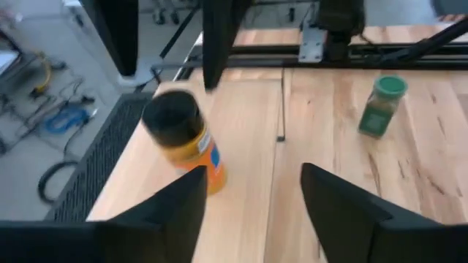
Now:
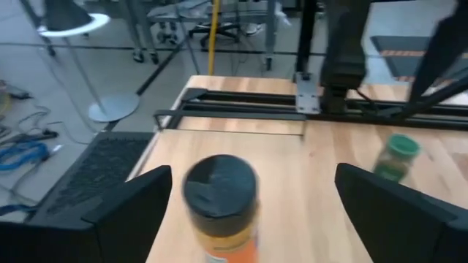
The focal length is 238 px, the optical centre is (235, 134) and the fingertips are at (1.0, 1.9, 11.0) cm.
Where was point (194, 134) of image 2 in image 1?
[187, 85]
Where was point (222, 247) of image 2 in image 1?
[179, 157]
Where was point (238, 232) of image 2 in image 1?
[187, 144]
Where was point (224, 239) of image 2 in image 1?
[179, 149]
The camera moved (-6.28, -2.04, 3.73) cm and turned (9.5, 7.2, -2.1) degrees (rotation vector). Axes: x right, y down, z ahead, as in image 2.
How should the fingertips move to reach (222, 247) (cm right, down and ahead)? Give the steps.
Same point in image 1: (179, 157)
Lens distortion: small
Corrected for the turn = (179, 157) rotated by (-9.5, -7.2, 2.1) degrees = (142, 197)
Parallax in x = 142 - 222 = -80 px
Pixels from centre = 142 - 235 = -93 px
Depth = (focal length × move right - pixels from centre × move ahead) / parallax = (238 × (-6.28) - (-93) × 3.73) / (-80) = (-1494.64 - (-346.89)) / (-80) = -1147.75 / (-80) = 14.3 cm
Right of the camera = (x - centre x) × depth / focal length = (222 - 235) × 14.3 / 238 = -0.8 cm
Down from the camera = (y - centre y) × depth / focal length = (247 - 134) × 14.3 / 238 = 6.8 cm
Offset = (right, down, depth) - fingertips = (-0.8, 6.8, 14.3) - (1.0, 1.9, 11.0) = (-1.8, 4.9, 3.3) cm
Between the fingers? no
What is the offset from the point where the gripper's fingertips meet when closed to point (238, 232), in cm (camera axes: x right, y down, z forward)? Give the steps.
Same point in image 1: (187, 144)
Lens distortion: small
Corrected for the turn = (187, 144) rotated by (-9.5, -7.2, 2.1) degrees = (152, 183)
Parallax in x = 152 - 238 = -86 px
Pixels from centre = 152 - 235 = -83 px
Depth = (focal length × move right - pixels from centre × move ahead) / parallax = (238 × (-6.28) - (-83) × 3.73) / (-86) = (-1494.64 - (-309.59)) / (-86) = -1185.05 / (-86) = 13.8 cm
Right of the camera = (x - centre x) × depth / focal length = (238 - 235) × 13.8 / 238 = 0.2 cm
Down from the camera = (y - centre y) × depth / focal length = (232 - 134) × 13.8 / 238 = 5.7 cm
Offset = (right, down, depth) - fingertips = (0.2, 5.7, 13.8) - (1.0, 1.9, 11.0) = (-0.8, 3.8, 2.8) cm
Between the fingers? no
